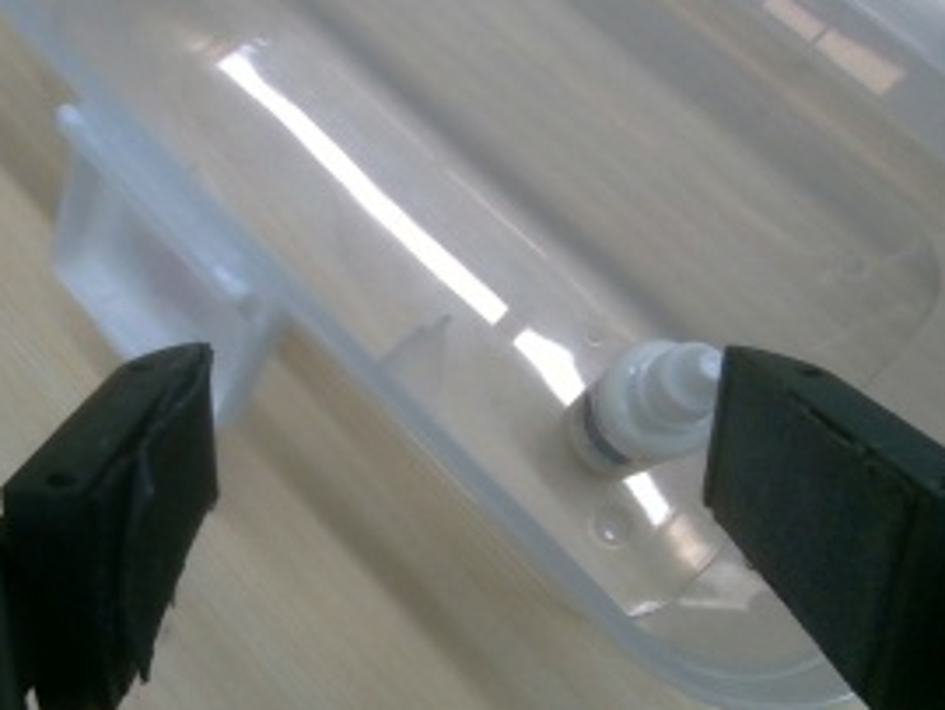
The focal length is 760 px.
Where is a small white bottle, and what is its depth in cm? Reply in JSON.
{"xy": [642, 414], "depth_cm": 19.5}
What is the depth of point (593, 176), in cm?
26.2
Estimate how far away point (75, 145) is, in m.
0.168
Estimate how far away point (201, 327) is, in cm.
18.7
